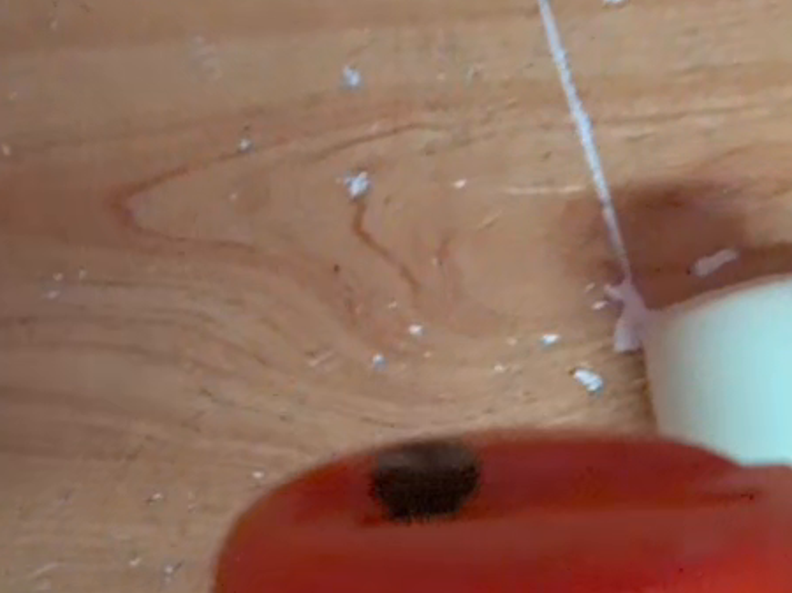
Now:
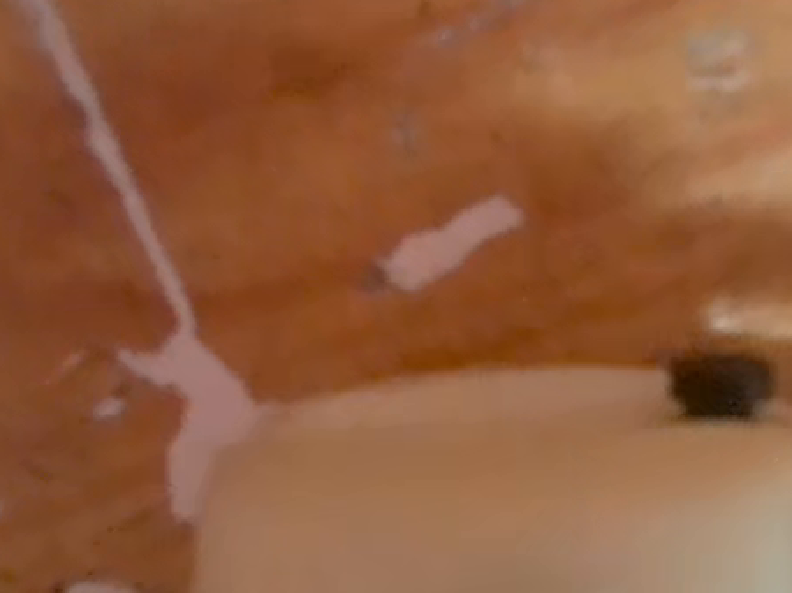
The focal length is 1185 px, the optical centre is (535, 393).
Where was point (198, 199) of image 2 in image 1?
[636, 236]
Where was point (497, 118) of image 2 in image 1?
[730, 222]
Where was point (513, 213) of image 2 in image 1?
[733, 254]
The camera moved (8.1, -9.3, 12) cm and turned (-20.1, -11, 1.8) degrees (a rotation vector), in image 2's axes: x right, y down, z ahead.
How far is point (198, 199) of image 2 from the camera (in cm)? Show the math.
In image 1: (636, 236)
Lens distortion: small, but non-square pixels can throw off triangulation
Estimated depth ≈ 7.7 cm
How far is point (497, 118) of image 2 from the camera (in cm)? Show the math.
In image 1: (730, 222)
Lens distortion: small, but non-square pixels can throw off triangulation
Estimated depth ≈ 7.8 cm
